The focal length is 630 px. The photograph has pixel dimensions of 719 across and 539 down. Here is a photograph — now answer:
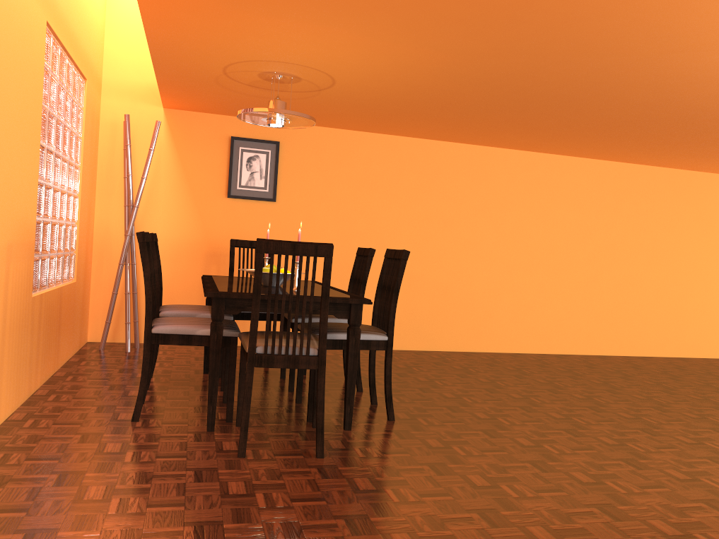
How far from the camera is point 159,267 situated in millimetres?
3434

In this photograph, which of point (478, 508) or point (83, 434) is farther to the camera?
point (83, 434)

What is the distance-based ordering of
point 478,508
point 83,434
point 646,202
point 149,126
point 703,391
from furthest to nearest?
point 646,202 → point 149,126 → point 703,391 → point 83,434 → point 478,508

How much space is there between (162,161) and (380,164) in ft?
5.40

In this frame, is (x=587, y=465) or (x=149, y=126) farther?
(x=149, y=126)

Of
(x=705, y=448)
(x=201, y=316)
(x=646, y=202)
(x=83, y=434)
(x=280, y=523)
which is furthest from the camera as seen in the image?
(x=646, y=202)

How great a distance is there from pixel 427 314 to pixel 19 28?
3535 mm

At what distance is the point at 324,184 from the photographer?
4.86 meters

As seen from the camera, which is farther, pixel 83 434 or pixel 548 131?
pixel 548 131

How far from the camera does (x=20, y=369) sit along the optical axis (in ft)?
8.91

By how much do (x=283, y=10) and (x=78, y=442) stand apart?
6.03ft

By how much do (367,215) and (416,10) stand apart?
2.62 m

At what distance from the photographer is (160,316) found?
320 centimetres

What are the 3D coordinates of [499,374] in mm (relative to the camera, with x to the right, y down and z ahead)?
(962, 719, 4309)

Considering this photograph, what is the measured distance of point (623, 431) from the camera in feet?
9.86

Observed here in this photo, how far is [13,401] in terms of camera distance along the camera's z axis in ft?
8.67

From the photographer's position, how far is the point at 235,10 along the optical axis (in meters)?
2.53

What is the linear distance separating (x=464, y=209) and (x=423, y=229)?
1.32 ft

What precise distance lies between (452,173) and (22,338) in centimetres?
344

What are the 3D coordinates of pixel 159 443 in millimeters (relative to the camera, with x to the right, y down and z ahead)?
(-756, 660, 2370)

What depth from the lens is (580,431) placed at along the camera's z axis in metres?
2.95

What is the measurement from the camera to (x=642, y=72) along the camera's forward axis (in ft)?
9.73

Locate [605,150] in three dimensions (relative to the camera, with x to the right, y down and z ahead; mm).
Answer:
(1961, -952, 4994)
